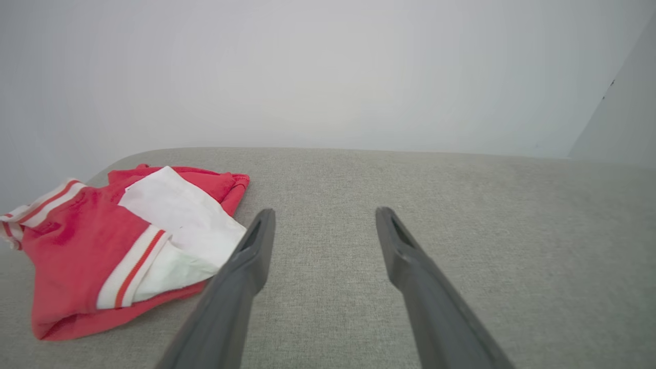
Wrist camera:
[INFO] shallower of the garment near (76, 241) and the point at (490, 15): garment near (76, 241)
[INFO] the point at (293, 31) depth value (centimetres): 47.7
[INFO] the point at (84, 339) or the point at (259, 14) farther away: point at (259, 14)
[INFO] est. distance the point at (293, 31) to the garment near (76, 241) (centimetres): 46.0
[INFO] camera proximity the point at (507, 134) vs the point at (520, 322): point at (520, 322)
